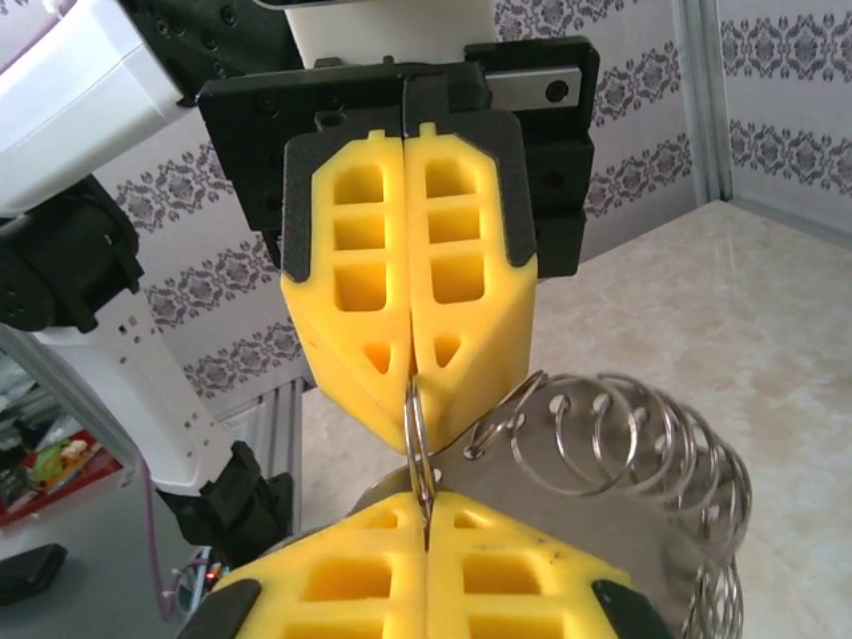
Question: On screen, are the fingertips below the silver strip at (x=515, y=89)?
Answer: yes

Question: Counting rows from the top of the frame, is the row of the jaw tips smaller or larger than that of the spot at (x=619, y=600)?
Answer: smaller

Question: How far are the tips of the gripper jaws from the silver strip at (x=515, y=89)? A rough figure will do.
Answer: 112 mm

